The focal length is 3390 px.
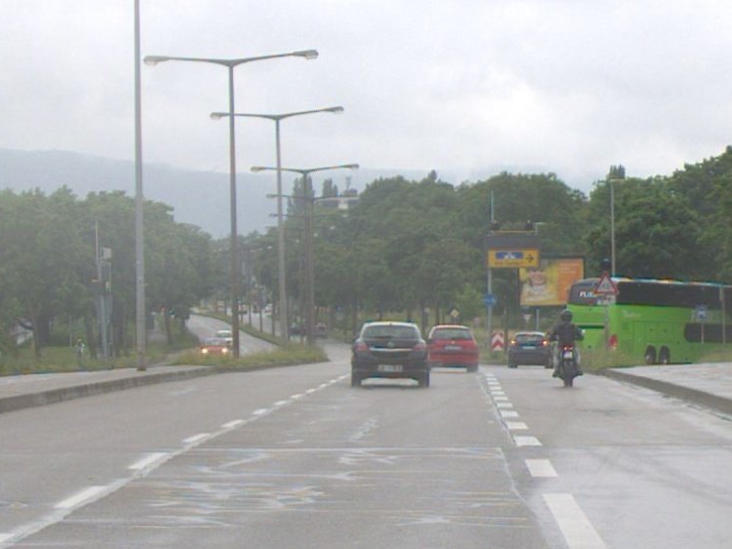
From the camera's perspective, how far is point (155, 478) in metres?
28.0

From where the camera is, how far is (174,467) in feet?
97.5

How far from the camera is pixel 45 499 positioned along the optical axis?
81.8 ft

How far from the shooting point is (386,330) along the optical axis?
2863 inches

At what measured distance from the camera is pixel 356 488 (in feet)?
89.0

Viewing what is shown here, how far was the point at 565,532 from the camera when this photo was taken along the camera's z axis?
74.3 feet

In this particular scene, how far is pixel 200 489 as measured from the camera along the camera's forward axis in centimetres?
2671

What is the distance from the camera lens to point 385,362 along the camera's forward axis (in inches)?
2840
